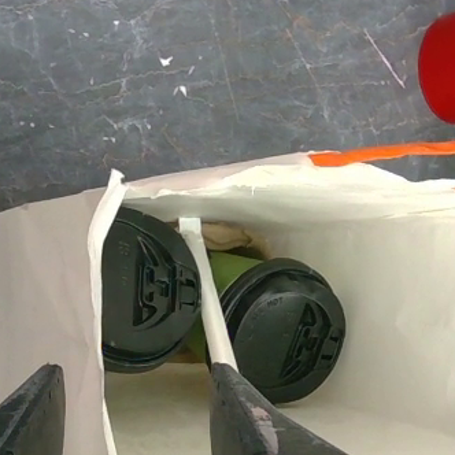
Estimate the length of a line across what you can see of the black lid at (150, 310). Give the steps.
Physical span: about 8.0 cm
Endpoints: (150, 217), (150, 369)
Span in the image = 369 - 217 = 152 px
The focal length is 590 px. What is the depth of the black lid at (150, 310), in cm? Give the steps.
Distance from the camera = focal length * physical span / span in the image = 590 * 8.0 / 152 = 31.1 cm
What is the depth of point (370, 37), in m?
0.537
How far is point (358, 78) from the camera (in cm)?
53.5
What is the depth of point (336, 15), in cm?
51.8
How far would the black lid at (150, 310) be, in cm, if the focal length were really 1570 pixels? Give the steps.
Distance from the camera = focal length * physical span / span in the image = 1570 * 8.0 / 152 = 82.6 cm
